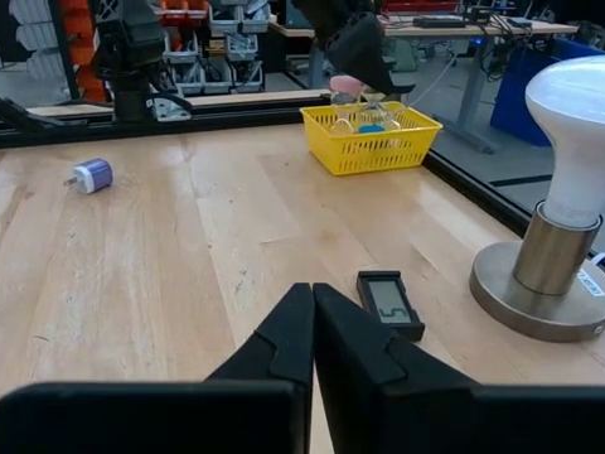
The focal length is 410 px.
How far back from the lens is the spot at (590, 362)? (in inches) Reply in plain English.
Looking through the camera, the spot at (590, 362) is about 11.5 in away.
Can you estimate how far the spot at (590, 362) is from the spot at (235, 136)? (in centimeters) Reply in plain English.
Taking depth into account, the spot at (235, 136) and the spot at (590, 362) are 49.4 cm apart.
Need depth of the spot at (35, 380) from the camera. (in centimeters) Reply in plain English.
From the lens, the spot at (35, 380) is about 24.6 cm away.
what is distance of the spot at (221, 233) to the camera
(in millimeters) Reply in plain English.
The camera is separated from the spot at (221, 233) by 395 mm.
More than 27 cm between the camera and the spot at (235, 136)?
Yes.
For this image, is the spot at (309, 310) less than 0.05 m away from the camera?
No.
